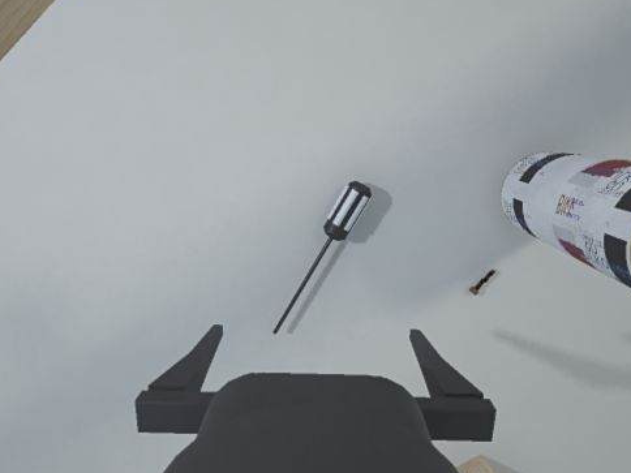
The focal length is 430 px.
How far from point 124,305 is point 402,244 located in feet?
0.68

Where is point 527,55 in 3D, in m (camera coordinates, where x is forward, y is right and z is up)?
(0.261, 0.130, 0.111)

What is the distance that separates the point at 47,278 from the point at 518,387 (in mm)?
356

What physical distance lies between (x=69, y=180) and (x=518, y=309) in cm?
32.5

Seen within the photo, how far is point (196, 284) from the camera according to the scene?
1.007 ft

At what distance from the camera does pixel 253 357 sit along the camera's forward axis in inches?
12.58

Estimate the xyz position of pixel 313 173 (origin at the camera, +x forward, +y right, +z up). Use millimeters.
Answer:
(284, -1, 42)

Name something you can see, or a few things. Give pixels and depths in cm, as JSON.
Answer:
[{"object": "bolt", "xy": [481, 283], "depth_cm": 29.4}, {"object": "screwdriver", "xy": [337, 228], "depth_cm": 27.5}, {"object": "can", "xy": [584, 210], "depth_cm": 18.7}]

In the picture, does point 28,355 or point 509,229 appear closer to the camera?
point 509,229

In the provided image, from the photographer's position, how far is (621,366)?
1.016 ft

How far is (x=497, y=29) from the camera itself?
0.848ft

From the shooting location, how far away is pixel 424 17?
258mm

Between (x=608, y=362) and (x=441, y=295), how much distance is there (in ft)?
0.43

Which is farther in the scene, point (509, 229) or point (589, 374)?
point (589, 374)

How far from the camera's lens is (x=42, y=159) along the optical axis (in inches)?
11.38

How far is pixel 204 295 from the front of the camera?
0.31 meters

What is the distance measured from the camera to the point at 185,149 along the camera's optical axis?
0.930 feet

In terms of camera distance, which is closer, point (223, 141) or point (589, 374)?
point (223, 141)
